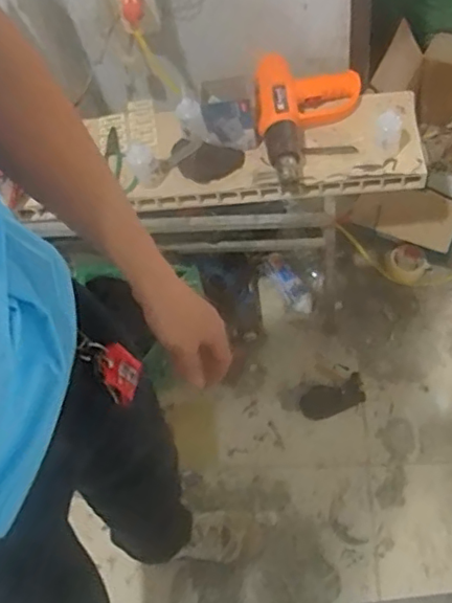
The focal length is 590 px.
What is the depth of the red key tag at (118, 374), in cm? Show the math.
Edge pixels: (120, 343), (120, 404)
Physical size ≈ 6.8 cm
Size in pixels = 404 - 343 = 61 px
Depth = focal length · physical size / size in pixels = 590 · 6.8 / 61 = 65.8 cm
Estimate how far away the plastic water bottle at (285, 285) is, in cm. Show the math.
Edge pixels: (266, 257), (309, 314)
Physical size ≈ 18.0 cm
Size in pixels = √((309 - 266)² + (314 - 257)²) = 71 px
Depth = focal length · physical size / size in pixels = 590 · 18.0 / 71 = 149.6 cm
